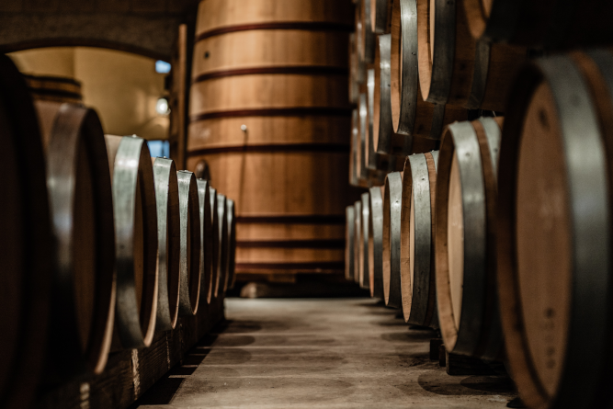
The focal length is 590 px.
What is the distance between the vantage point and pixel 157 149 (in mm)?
15396

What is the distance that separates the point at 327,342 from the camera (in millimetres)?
4244

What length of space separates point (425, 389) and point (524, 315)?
1559mm

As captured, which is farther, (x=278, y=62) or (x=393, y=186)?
(x=278, y=62)

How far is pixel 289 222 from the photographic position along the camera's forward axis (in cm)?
692

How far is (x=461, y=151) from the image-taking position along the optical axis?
6.08 feet

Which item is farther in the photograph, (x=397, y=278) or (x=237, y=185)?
(x=237, y=185)

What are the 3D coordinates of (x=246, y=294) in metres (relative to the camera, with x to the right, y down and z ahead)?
(-0.74, 1.12, 7.31)

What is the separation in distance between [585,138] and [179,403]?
210cm

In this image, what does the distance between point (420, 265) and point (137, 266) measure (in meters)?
1.21

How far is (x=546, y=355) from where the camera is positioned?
131 cm

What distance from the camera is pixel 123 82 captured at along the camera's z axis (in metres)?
16.2

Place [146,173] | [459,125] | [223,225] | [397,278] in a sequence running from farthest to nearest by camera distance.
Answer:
[223,225], [397,278], [146,173], [459,125]

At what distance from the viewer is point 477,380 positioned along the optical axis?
3034 millimetres

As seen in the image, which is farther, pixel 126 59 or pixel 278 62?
pixel 126 59

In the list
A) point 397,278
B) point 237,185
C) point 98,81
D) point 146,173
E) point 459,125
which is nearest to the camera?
point 459,125

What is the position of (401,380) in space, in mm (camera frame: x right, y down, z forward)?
(490, 910, 3056)

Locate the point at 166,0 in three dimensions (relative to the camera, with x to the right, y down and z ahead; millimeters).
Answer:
(-2339, -3416, 9877)

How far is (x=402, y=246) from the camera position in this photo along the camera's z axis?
2.89m

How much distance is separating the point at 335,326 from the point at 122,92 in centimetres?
1303

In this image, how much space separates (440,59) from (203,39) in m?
5.92

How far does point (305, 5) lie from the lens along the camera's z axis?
7.12 metres

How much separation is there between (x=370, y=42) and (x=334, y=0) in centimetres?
296
